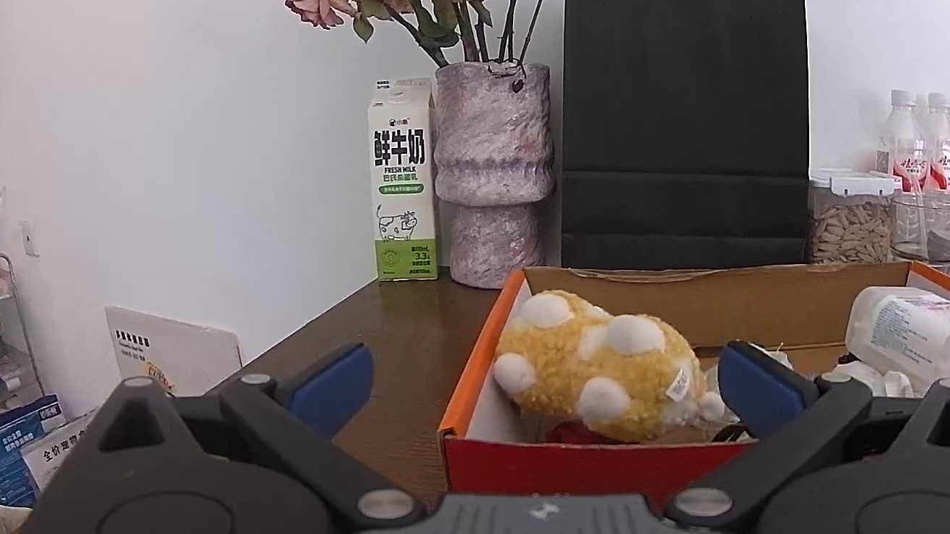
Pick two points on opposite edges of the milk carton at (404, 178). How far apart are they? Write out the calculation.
Physical size ≈ 7.3 cm
Opposite edges: (370, 180), (433, 178)
Size in pixels = √((433 − 370)² + (180 − 178)²) = 63 px
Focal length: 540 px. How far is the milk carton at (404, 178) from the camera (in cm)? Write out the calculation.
Distance from the camera = focal length × physical size ÷ size in pixels = 540 × 7.3 ÷ 63 = 62.6 cm
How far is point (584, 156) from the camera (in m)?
0.542
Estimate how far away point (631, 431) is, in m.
0.204
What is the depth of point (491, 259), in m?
0.578
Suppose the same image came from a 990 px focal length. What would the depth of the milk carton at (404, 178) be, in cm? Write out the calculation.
Distance from the camera = focal length × physical size ÷ size in pixels = 990 × 7.3 ÷ 63 = 114.7 cm
